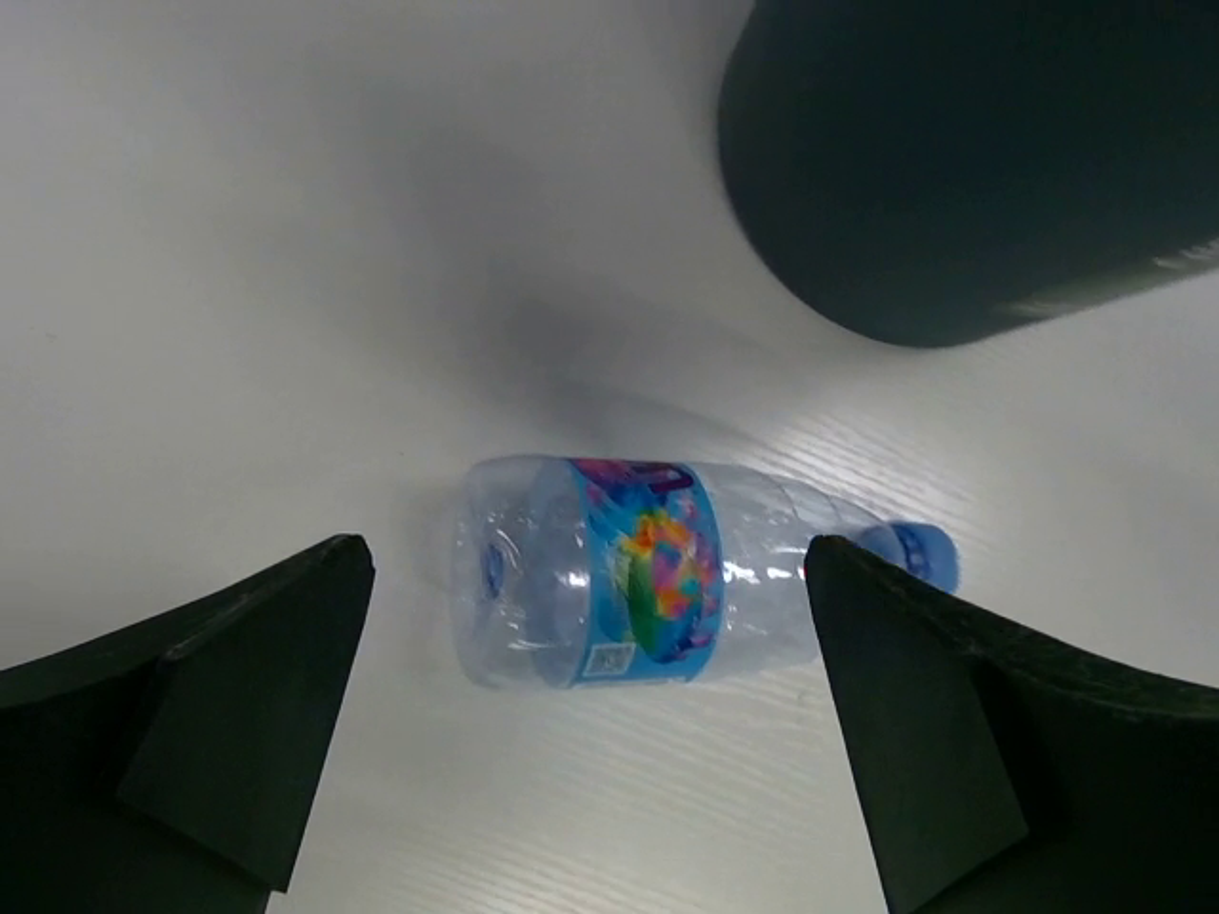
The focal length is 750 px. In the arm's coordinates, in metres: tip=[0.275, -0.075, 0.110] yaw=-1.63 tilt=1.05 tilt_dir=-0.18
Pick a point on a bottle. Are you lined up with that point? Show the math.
Bottle: at (602, 572)
Spot straight below the gripper: (533, 561)
Error right in the image: about 0.013 m
Error up in the image: about -0.004 m
Image right, in the arm's axes = (cos(yaw), sin(yaw)) = (cos(-1.63), sin(-1.63)) = (-0.059, -0.998)
Image up, in the arm's axes = (-sin(yaw), cos(yaw)) = (0.998, -0.059)
Move = error right * image right + error up * image up = 0.013 * (-0.059, -0.998) + (-0.004) * (0.998, -0.059) = (-0.005, -0.013) m
New position = tip + move = (0.275, -0.075) + (-0.005, -0.013) = (0.270, -0.088) m
Length of the move = sqrt((-0.005)^2 + (-0.013)^2) = 0.014 m
Lined up (within 0.02 m)? 0.014 < 0.02, so yes
